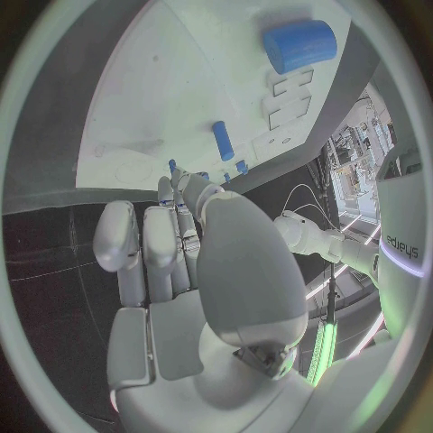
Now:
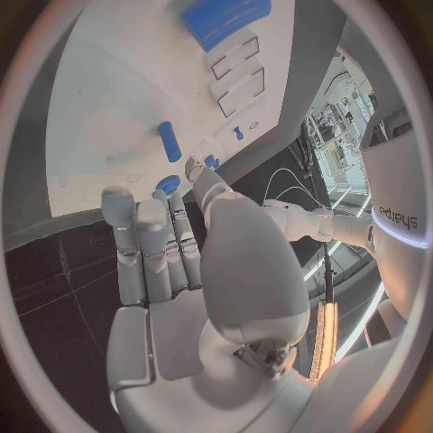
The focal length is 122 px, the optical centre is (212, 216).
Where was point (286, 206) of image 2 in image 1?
[303, 220]
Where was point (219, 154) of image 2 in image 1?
[250, 161]
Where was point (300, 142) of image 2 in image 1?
[319, 162]
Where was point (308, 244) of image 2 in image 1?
[316, 261]
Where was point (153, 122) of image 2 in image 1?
[211, 118]
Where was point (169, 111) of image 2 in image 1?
[225, 112]
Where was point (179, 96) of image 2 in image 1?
[238, 101]
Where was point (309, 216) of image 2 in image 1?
[322, 235]
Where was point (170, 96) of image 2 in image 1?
[231, 99]
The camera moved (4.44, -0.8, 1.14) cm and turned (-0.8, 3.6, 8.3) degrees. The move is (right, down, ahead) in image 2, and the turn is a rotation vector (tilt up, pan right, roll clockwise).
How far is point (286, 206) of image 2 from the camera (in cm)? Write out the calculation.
Match in image 1: (303, 220)
Lens distortion: too large to triangulate
Estimated depth: about 34.3 cm
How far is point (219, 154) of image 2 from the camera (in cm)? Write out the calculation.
Match in image 1: (250, 161)
Lens distortion: too large to triangulate
Estimated depth: about 29.0 cm
